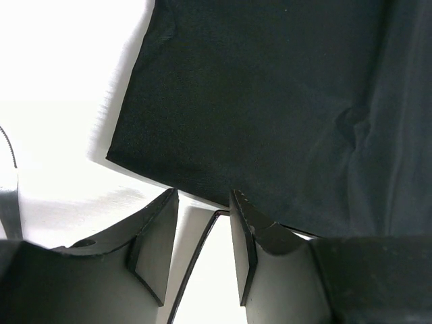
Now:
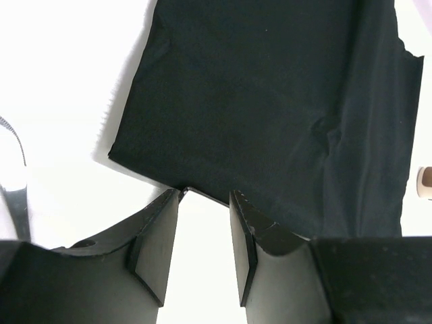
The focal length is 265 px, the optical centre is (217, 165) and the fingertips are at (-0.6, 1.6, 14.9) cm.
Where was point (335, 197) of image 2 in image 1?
[362, 196]
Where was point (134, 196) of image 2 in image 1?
[135, 197]
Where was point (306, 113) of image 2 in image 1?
[330, 103]
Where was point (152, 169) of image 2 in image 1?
[154, 169]
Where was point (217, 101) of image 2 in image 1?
[229, 92]
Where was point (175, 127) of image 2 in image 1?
[180, 123]
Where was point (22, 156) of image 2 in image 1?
[12, 157]
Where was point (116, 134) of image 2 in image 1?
[113, 132]
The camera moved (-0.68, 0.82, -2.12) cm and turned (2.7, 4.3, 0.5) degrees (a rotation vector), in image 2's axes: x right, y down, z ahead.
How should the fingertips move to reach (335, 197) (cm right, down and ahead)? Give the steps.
In image 1: (362, 196)
Lens distortion: small
Without the rotation = (362, 196) rotated by (-2.7, -4.3, -0.5) degrees = (338, 206)
Parallax in y = 206 − 197 = 9 px, too small to triangulate
Depth ≈ 32.0 cm
Right of the camera ≈ 14.4 cm
Down from the camera ≈ 3.8 cm
From the fingertips = (right, down, depth) − fingertips = (14.4, 3.8, 32.0) − (-0.6, 1.6, 14.9) = (15.0, 2.2, 17.1) cm
Would the fingertips close on that exact spot? no
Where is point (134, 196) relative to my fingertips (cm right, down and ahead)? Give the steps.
In image 1: (135, 197)
Lens distortion: small
Without the rotation = (135, 197) rotated by (-2.7, -4.3, -0.5) degrees = (112, 212)
Parallax in x = 112 − 134 = -22 px
Pixels from centre = 112 − 217 = -105 px
Depth = (focal length × move right − pixels from centre × move ahead) ÷ parallax = (265 × (-0.68) − (-105) × (-2.12)) ÷ (-22) = (-180.2 − 222.6) ÷ (-22) = -402.8 ÷ (-22) = 18.3 cm
Right of the camera = (x − centre x) × depth ÷ focal length = (134 − 217) × 18.3 ÷ 265 = -5.7 cm
Down from the camera = (y − centre y) × depth ÷ focal length = (196 − 165) × 18.3 ÷ 265 = 2.1 cm
From the fingertips = (right, down, depth) − fingertips = (-5.7, 2.1, 18.3) − (-0.6, 1.6, 14.9) = (-5.1, 0.5, 3.4) cm
Would the fingertips close on that exact spot? no
